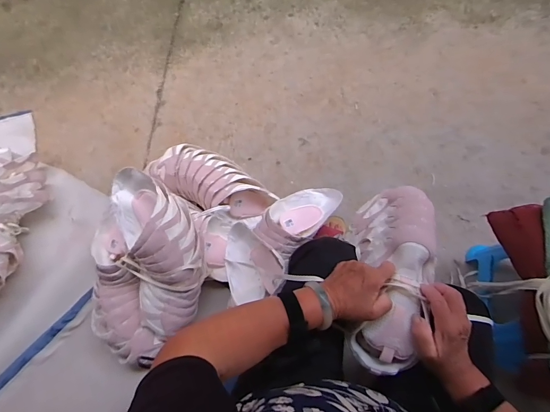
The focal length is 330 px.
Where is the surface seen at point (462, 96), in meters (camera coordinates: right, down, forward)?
(0.720, -0.420, 1.265)

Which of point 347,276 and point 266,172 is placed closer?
point 347,276

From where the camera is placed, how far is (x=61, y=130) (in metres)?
1.158

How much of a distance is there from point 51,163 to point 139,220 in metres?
0.587

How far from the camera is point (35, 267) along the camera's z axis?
39.61 inches

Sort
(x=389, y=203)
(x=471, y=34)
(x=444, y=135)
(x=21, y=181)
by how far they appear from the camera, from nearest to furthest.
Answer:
(x=389, y=203)
(x=21, y=181)
(x=444, y=135)
(x=471, y=34)

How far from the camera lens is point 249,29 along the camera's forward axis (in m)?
1.331

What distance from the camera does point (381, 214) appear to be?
58.4 centimetres

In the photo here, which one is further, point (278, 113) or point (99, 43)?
point (99, 43)

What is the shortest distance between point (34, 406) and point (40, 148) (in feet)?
2.627

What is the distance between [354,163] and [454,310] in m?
0.737

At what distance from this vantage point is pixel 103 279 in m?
0.828

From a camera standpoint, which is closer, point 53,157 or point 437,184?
point 437,184

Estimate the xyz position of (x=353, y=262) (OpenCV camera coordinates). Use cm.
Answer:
(11.2, 8.1, 47.0)

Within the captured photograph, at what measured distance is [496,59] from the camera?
1197 mm

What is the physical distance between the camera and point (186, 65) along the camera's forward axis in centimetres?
129.3

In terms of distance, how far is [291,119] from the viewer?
1.150 meters

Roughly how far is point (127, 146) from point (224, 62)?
49.0 centimetres

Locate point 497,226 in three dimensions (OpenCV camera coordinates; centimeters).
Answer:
(48.9, 4.5, 72.4)

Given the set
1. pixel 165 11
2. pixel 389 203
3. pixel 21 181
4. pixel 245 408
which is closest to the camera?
pixel 245 408

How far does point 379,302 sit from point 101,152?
1.075m

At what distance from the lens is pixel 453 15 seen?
131.1cm

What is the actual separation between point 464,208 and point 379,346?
28.19 inches
